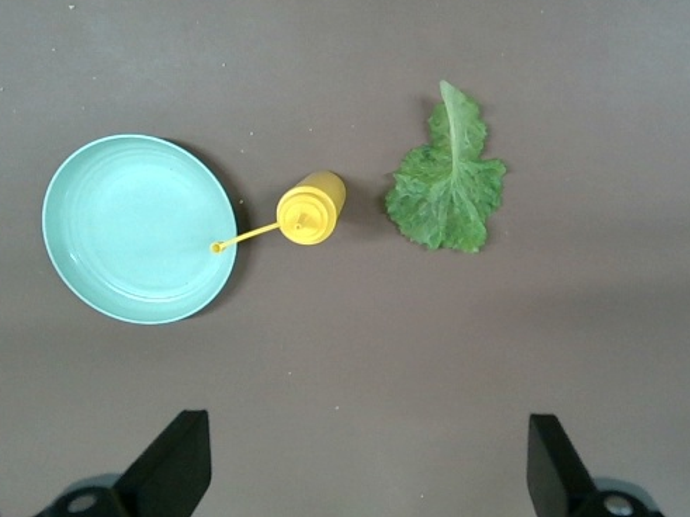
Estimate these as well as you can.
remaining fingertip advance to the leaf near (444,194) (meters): 0.394
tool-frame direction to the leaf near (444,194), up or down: up
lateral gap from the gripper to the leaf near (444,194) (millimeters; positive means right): +50
